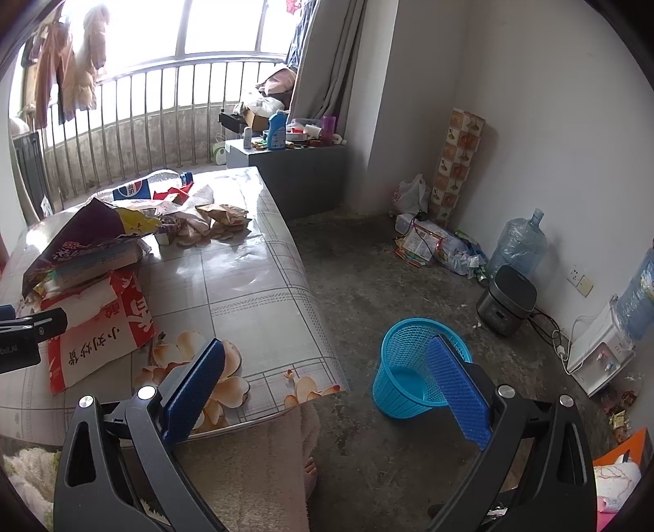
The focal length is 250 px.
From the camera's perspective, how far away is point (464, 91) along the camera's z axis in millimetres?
1110

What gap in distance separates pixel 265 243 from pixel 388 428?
0.598m

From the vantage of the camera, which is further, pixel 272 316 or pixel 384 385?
pixel 384 385

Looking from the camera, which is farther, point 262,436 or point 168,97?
point 168,97

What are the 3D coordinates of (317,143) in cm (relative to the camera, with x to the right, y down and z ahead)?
(-3.4, -65.6, 118.1)

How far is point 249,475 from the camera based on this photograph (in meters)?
0.165

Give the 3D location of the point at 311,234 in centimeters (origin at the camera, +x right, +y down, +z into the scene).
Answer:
(-6.5, -18.8, 128.9)

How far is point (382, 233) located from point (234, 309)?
1.237 meters

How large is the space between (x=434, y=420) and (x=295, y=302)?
0.641 m

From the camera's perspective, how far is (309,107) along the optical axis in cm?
130.2

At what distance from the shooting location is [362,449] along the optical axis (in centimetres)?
54.3

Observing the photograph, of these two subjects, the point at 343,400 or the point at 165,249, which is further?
the point at 343,400

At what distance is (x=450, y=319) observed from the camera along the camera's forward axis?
939 millimetres

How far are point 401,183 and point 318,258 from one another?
0.740 meters

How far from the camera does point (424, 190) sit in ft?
4.596

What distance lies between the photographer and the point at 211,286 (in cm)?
28.2

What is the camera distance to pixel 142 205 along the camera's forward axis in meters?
0.205
